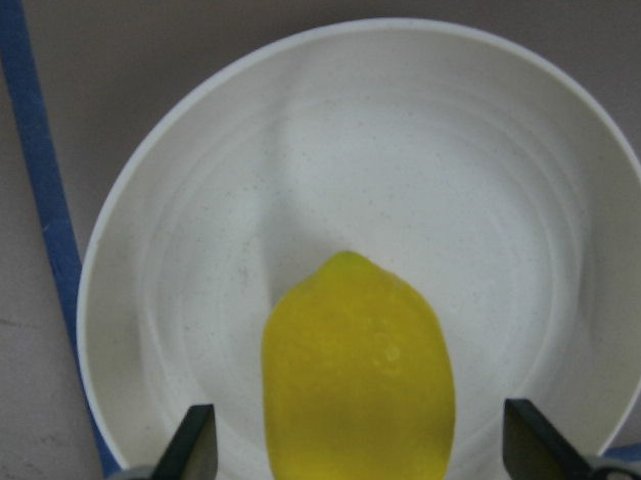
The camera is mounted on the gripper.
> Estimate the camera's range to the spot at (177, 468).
104 mm
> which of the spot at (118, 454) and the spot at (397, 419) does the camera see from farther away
The spot at (118, 454)
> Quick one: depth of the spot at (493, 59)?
145 mm
